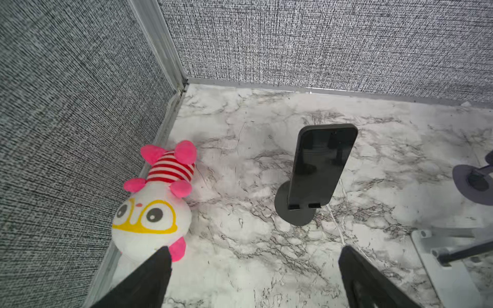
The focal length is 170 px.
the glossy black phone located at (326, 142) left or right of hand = right
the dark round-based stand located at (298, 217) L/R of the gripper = right
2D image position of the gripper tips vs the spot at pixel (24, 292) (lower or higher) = higher
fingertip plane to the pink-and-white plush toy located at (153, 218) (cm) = 14
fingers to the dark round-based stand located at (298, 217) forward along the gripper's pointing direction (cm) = 19
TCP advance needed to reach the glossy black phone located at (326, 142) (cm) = 14
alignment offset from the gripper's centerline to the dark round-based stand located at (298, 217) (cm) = 9 to the right and 16 down
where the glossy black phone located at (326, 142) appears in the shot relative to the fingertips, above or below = above
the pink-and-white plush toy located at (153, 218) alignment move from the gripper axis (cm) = 15 to the left and 11 down
